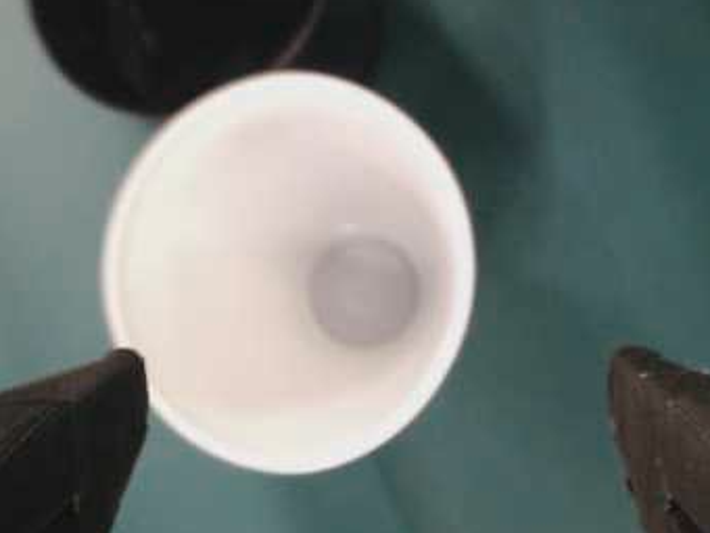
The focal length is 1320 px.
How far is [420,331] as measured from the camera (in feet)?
1.044

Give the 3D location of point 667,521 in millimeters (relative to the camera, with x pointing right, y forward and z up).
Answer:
(26, 109, -22)

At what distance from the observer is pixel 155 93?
1.090 ft

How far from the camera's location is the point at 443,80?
34.3 cm

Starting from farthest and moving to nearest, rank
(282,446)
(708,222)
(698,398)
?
(708,222) → (282,446) → (698,398)

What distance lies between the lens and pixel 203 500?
0.343 metres

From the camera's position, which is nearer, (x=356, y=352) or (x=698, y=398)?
(x=698, y=398)

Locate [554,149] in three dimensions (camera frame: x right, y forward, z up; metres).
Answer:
(0.051, 0.334, 0.030)

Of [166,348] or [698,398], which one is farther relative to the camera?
[166,348]

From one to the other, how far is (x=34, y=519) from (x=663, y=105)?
0.858ft

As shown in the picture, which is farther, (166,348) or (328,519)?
(328,519)

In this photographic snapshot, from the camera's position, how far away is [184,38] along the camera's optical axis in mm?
348

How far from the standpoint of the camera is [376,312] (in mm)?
338

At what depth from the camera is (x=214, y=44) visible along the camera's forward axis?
349 mm

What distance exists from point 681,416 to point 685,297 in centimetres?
23.0

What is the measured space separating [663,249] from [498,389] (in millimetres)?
54

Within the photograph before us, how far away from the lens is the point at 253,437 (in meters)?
0.277

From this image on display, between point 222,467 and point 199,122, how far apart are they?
10.3cm

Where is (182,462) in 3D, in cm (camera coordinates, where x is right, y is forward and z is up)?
(-4.5, 34.6, -5.2)

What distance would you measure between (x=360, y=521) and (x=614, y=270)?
0.298ft

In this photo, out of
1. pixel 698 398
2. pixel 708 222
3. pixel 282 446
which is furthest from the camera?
pixel 708 222

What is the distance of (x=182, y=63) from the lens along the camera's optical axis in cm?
34.6

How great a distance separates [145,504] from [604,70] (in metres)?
0.164
